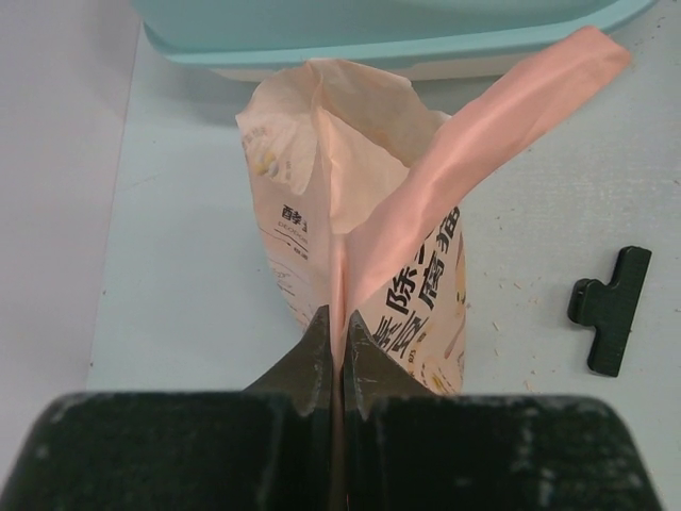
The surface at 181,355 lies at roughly 47.4 centimetres from the camera.
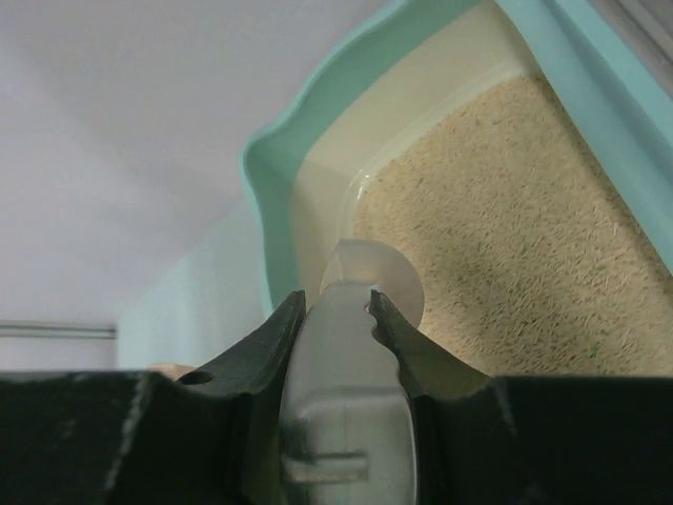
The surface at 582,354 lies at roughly 30.9 centimetres from the camera.
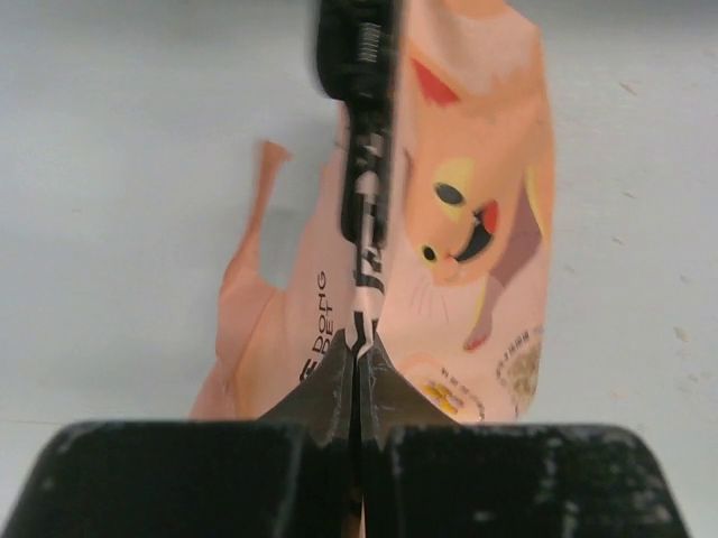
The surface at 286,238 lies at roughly 29.4 centimetres from the camera.
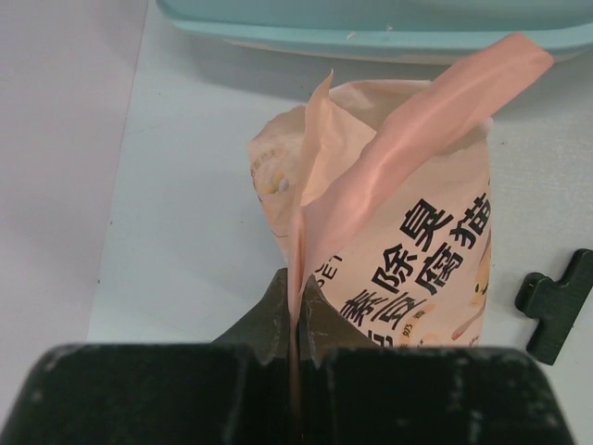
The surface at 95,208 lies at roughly 51.4 centimetres from the camera.
